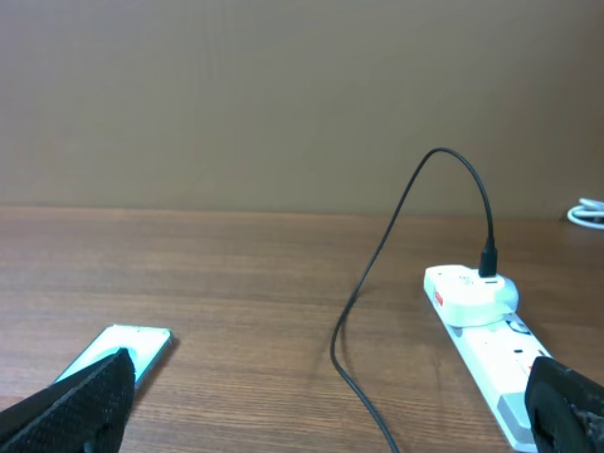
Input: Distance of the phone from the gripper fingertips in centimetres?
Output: 32.4 cm
